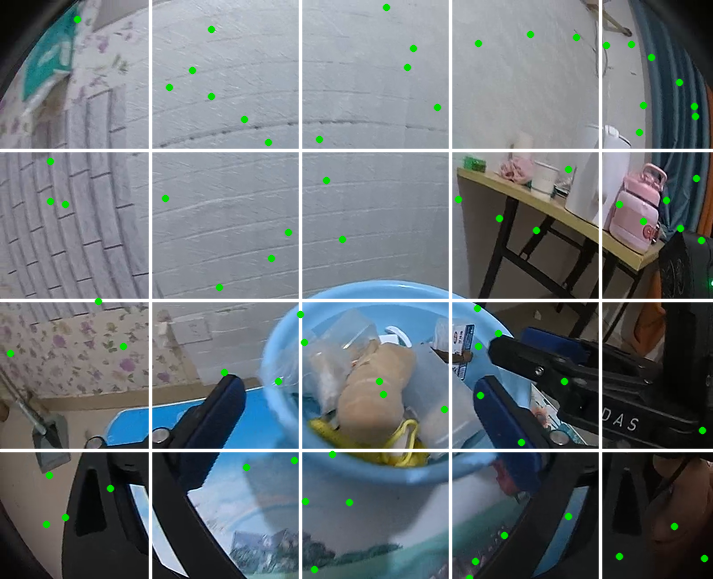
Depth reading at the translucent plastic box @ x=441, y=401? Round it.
0.21 m
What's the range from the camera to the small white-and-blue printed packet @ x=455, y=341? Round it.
0.28 m
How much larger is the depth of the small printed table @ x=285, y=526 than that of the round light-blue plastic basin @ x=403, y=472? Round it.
0.03 m
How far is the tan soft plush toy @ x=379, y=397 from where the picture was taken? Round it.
0.17 m
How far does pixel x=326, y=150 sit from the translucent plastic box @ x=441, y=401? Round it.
0.59 m
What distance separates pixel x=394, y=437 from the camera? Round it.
0.19 m
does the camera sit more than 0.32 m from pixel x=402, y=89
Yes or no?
yes
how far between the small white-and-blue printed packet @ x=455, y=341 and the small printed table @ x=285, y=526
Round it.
0.26 m
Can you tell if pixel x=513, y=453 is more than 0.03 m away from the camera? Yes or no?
yes
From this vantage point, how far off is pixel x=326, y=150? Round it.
0.58 m
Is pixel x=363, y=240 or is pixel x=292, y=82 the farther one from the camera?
pixel x=363, y=240
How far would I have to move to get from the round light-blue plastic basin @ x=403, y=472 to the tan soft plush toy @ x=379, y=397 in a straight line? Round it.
0.06 m
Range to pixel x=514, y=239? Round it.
0.95 m
